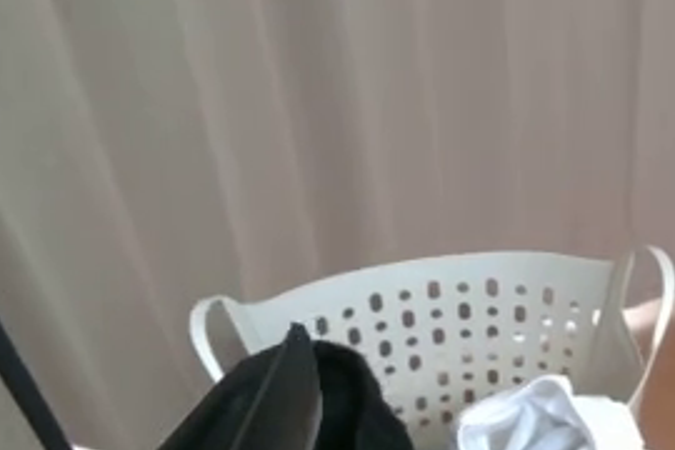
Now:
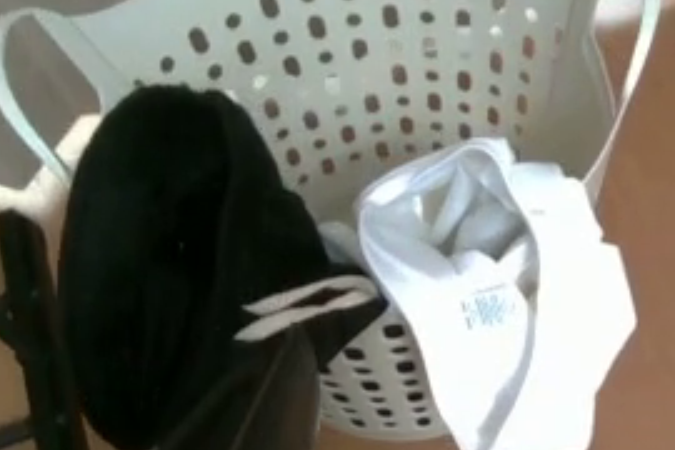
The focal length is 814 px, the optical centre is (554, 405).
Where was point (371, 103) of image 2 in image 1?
[442, 378]
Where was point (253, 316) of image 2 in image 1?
out of view
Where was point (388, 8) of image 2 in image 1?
[463, 305]
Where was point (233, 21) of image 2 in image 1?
[348, 313]
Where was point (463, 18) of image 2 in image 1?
[520, 311]
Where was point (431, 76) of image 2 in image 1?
[492, 356]
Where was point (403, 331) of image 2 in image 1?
out of view
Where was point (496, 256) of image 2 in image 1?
out of view
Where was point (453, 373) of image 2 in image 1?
out of view
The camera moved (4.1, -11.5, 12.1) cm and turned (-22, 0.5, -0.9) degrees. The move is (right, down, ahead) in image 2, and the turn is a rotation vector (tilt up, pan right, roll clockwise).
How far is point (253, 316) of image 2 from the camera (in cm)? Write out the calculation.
In image 1: out of view, so can't triangulate
Estimated depth: about 48.0 cm
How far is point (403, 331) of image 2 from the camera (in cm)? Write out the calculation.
In image 1: out of view, so can't triangulate
Estimated depth: about 58.3 cm
